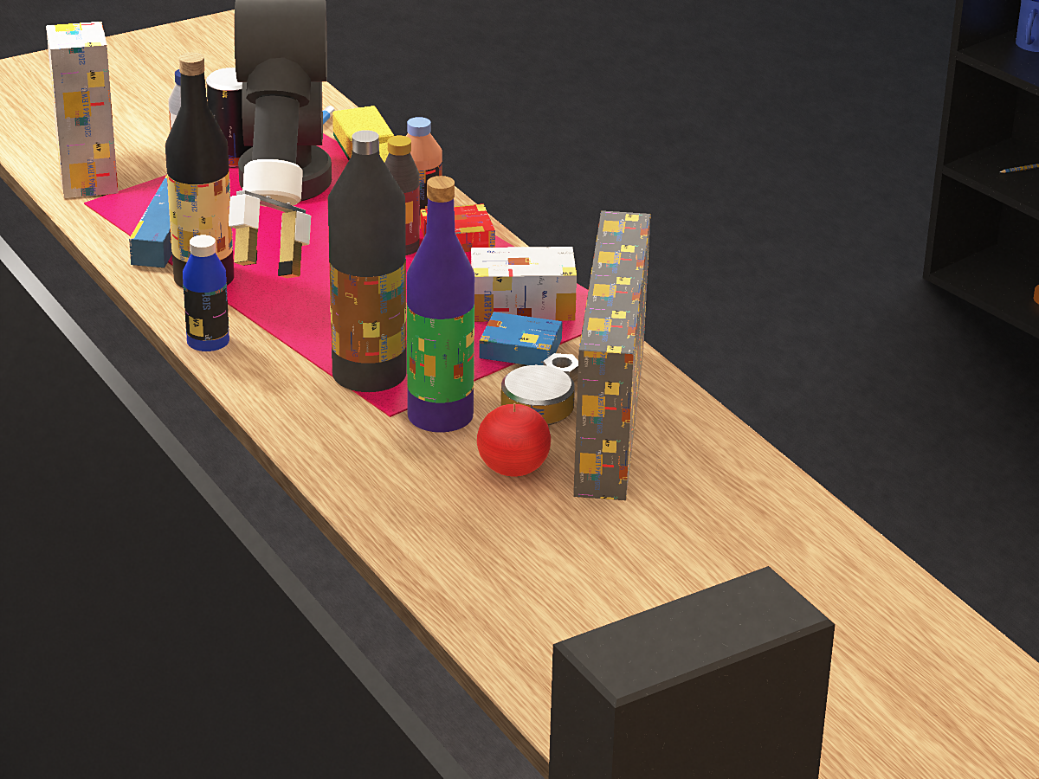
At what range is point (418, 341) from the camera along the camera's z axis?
2768mm

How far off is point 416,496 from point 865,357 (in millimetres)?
1915

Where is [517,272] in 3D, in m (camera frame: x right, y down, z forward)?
(-0.003, -0.143, 3.009)

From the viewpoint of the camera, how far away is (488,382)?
2.921 meters

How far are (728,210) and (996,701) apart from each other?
259.1 centimetres

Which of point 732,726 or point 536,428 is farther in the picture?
point 536,428

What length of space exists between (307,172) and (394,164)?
0.703 feet

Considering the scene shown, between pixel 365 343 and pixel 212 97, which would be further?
pixel 212 97

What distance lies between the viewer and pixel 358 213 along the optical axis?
2.769 m

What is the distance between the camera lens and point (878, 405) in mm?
4339

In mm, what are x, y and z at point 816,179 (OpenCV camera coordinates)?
(607, -430, 5063)

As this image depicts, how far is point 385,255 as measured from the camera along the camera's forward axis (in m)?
2.803

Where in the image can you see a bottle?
[440,320]

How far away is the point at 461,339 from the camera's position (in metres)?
2.768

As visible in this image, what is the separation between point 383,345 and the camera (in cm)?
286.4

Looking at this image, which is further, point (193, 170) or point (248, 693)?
point (193, 170)

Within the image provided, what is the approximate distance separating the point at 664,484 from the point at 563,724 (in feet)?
2.923

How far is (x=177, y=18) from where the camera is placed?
568.5 cm
